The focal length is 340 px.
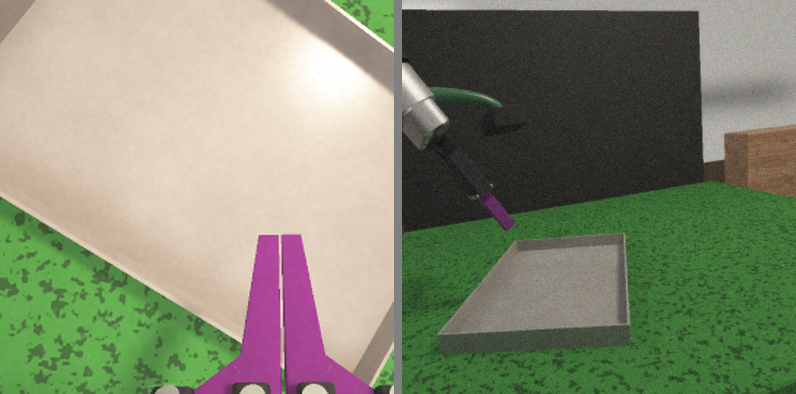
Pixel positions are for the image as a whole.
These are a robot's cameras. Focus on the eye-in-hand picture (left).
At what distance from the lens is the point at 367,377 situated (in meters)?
0.18

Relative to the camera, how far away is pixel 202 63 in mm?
204

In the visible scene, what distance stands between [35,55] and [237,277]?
0.17m

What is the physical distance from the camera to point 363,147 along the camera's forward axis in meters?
0.20

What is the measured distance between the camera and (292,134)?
19.9 centimetres

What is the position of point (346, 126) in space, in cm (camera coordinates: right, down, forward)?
(9.6, -4.4, 19.7)

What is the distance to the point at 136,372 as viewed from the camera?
0.682 ft

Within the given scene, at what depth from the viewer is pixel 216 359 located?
20.5 cm

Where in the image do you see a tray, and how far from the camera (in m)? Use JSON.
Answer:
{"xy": [206, 117], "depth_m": 0.203}

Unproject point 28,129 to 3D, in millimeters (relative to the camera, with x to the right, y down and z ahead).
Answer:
(-87, -38, 210)

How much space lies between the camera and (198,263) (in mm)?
203

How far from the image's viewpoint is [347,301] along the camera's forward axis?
0.644 feet
